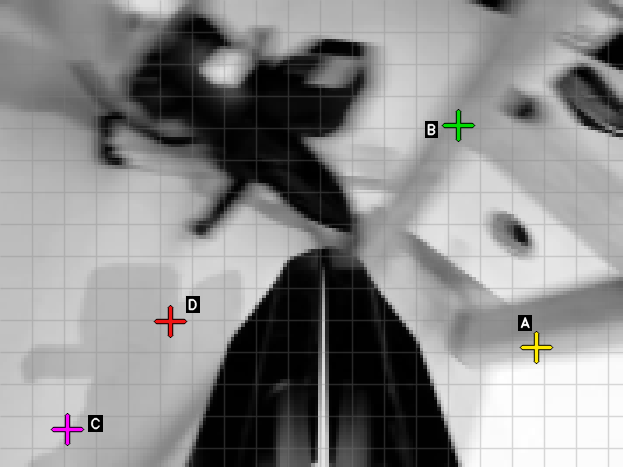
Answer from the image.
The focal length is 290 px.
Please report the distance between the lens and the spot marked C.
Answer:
13.2 centimeters
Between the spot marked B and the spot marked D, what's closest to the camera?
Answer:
The spot marked B
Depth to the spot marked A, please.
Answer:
17.7 centimeters
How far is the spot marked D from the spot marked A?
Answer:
21.5 centimeters
